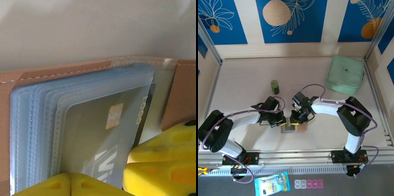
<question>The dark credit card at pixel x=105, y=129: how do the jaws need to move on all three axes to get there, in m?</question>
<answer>The move is 0.014 m right, 0.019 m up and 0.012 m forward.</answer>
